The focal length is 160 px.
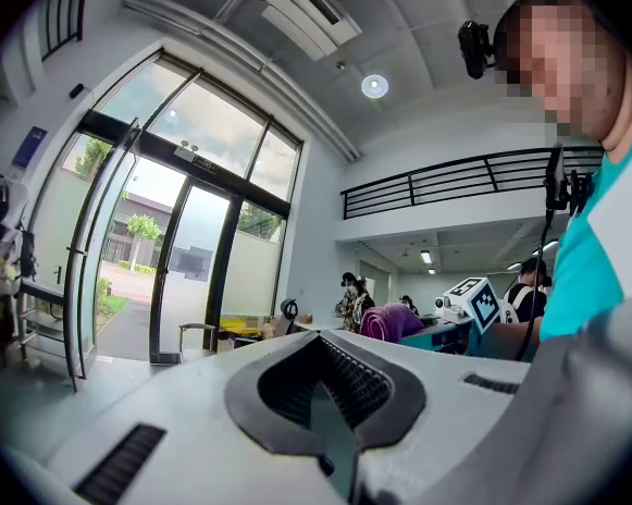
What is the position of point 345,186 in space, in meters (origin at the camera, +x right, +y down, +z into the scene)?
(0.731, -1.641, 3.875)

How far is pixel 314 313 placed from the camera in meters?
2.43

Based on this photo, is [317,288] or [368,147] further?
[368,147]

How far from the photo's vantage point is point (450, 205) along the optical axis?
2.17 meters

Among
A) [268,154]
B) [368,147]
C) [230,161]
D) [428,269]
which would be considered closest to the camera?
[230,161]

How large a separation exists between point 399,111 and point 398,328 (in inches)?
202.41

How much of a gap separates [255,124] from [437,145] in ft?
12.07

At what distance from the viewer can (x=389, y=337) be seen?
0.19 m

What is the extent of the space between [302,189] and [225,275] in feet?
6.61

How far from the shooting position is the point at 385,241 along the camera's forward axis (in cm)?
390.4

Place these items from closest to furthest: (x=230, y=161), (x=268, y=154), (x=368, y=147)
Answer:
(x=230, y=161) → (x=268, y=154) → (x=368, y=147)

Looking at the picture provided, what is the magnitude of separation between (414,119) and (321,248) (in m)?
3.84

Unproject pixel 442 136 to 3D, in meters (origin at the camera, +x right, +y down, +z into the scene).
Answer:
(2.615, -2.390, 2.444)

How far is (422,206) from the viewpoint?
2.48 meters

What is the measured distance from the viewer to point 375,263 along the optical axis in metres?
5.14

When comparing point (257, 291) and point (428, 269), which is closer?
point (257, 291)

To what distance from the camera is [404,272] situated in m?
5.97

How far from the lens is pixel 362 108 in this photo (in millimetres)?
3276

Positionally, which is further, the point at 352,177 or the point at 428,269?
the point at 428,269

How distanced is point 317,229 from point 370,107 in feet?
11.48

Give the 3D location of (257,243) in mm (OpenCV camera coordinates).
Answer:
(-954, -149, 2577)

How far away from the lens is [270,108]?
8.415ft

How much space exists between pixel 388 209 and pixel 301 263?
78.42 inches
